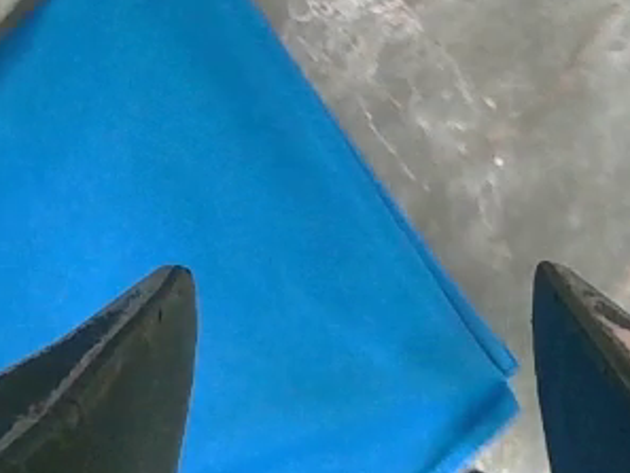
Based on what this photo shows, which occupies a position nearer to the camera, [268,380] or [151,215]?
[151,215]

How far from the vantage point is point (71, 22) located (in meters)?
0.221

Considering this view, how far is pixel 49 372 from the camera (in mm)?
100

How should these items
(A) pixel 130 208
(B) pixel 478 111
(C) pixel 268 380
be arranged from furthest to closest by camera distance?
(B) pixel 478 111 > (C) pixel 268 380 > (A) pixel 130 208

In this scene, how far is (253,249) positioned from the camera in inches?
10.86

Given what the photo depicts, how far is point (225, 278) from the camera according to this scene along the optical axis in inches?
10.78

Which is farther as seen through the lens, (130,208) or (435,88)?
(435,88)

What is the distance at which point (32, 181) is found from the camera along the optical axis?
22.7 cm

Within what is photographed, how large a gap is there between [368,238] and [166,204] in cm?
7.8

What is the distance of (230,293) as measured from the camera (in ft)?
0.908

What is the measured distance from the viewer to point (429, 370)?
345mm

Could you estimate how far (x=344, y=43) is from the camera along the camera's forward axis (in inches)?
10.97

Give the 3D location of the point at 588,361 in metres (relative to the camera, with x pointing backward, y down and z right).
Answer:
(-0.106, 0.014, 0.032)

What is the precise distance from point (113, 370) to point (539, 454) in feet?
1.155

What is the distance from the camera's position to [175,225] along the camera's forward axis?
25.7 cm

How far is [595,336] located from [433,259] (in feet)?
0.747

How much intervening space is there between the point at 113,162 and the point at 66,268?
0.098 ft

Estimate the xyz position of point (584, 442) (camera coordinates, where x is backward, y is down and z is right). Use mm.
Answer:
(-109, 24, 32)

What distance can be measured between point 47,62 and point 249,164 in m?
0.066

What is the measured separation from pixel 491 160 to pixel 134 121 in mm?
149

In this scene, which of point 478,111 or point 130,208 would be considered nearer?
point 130,208

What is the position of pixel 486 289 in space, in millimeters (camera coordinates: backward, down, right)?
(-359, 20, 68)

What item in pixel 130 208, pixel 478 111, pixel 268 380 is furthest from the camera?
pixel 478 111
